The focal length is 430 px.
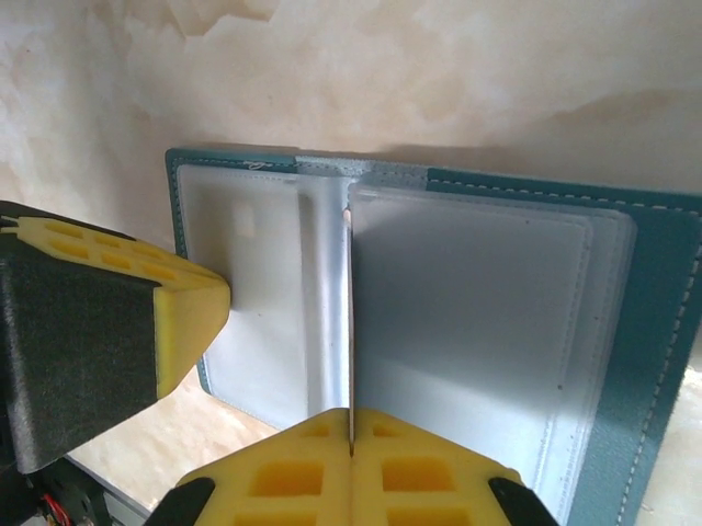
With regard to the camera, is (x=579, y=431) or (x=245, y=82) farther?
(x=245, y=82)

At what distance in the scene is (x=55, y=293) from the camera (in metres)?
0.10

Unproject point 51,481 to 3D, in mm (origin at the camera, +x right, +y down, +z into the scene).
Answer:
(-238, 170, 339)

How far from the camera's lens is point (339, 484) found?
0.06m

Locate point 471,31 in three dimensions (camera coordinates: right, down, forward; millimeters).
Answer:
(26, -52, 94)

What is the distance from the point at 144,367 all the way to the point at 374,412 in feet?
0.23

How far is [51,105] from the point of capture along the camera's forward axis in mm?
185

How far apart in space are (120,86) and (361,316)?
125mm

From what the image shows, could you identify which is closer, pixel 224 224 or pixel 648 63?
pixel 648 63

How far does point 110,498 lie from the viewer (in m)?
0.31

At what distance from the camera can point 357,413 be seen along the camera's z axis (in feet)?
0.28

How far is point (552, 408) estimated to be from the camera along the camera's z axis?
10.8 centimetres

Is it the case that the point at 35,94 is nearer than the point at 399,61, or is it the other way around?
the point at 399,61

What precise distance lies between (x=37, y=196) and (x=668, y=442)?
273mm

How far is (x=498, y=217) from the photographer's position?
0.10 m

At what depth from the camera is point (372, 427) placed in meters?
0.08

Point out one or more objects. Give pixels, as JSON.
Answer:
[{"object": "thin leaf", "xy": [350, 329]}]

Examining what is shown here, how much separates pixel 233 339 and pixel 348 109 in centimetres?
9.0
